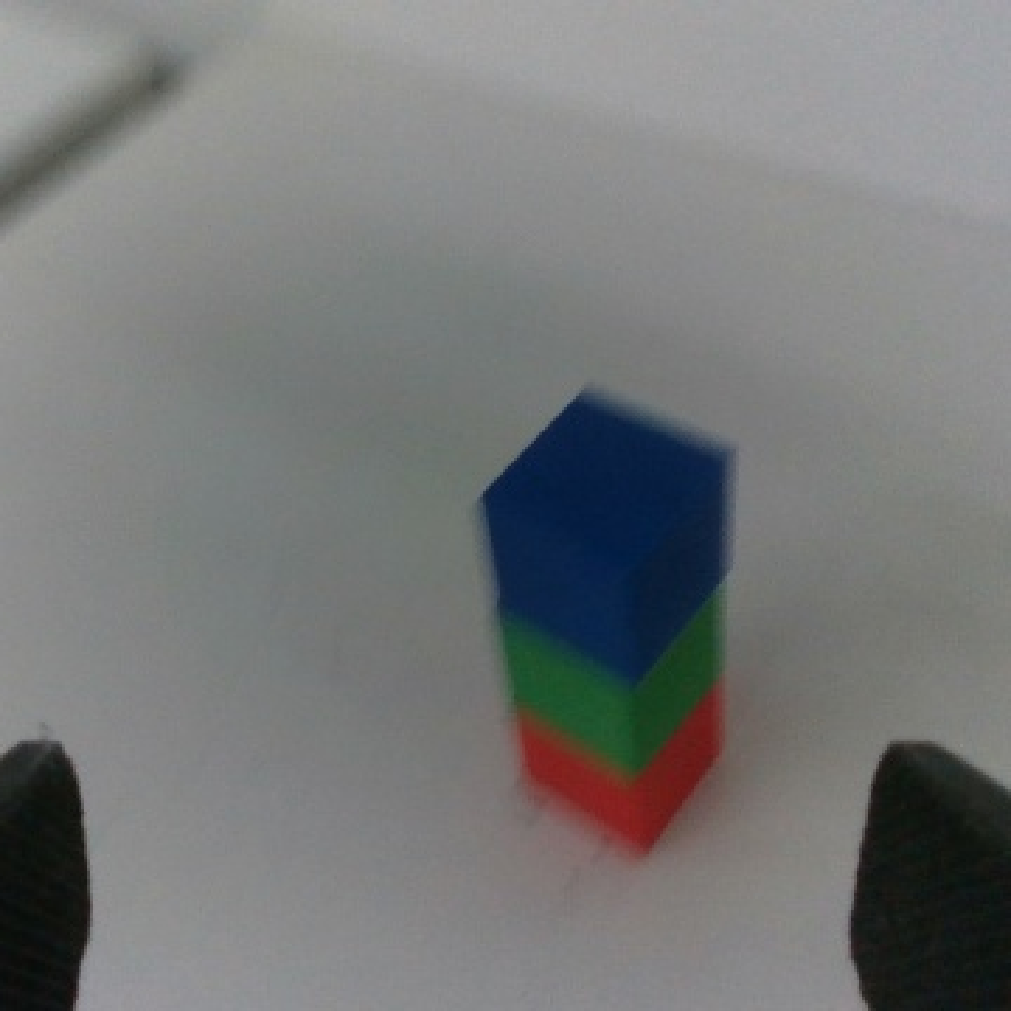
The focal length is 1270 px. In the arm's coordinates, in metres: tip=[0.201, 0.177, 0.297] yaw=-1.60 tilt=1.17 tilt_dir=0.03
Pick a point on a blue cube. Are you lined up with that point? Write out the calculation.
Blue cube: pixel (610, 529)
Where the gripper would land if lowered vertically: below the image
Error right in the image: about 0.029 m
Error up in the image: about 0.173 m
Image right, in the arm's axes = (cos(yaw), sin(yaw)) = (cos(-1.60), sin(-1.60)) = (-0.029, -1.000)
Image up, in the arm's axes = (-sin(yaw), cos(yaw)) = (1.000, -0.029)
Move = error right * image right + error up * image up = 0.029 * (-0.029, -1.000) + 0.173 * (1.000, -0.029) = (0.172, -0.034) m
Goal = tip + move = (0.201, 0.177) + (0.172, -0.034) = (0.373, 0.143) m
Length of the move = sqrt(0.172^2 + (-0.034)^2) = 0.175 m
Lined up (within 0.02 m)? 0.175 >= 0.02, so no
